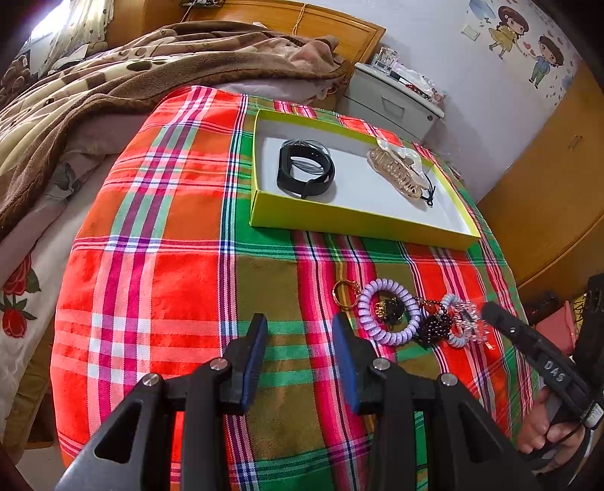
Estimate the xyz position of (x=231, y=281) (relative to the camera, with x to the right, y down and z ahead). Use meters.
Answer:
(-0.041, 0.014, 0.140)

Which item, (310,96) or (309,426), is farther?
(310,96)

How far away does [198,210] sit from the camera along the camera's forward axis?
0.161 metres

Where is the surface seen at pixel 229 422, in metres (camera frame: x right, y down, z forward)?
(-0.037, 0.087, 0.098)

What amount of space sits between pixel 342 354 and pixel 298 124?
25.2 cm

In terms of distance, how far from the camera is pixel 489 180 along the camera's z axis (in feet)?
3.434

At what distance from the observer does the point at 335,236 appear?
194mm

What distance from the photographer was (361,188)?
0.241 meters

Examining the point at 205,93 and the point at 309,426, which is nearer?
the point at 309,426

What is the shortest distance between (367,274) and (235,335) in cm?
11.1

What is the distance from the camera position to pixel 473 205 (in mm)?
363

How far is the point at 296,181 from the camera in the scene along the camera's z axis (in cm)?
18.7

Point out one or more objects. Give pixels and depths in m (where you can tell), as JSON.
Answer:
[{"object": "pale coil tie", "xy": [459, 342]}, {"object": "purple coil tie", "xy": [362, 302]}, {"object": "brown blanket", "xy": [113, 94]}, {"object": "gold ring", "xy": [335, 291]}, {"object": "plaid cloth", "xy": [170, 283], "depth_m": 0.126}, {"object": "black band", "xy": [302, 177]}]

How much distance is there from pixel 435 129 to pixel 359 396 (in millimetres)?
1364

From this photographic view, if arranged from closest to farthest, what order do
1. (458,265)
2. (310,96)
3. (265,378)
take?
1. (265,378)
2. (458,265)
3. (310,96)

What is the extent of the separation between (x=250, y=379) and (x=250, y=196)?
0.148 metres

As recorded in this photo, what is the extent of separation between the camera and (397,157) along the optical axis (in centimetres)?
26.5

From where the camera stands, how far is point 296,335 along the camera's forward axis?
5.46 inches
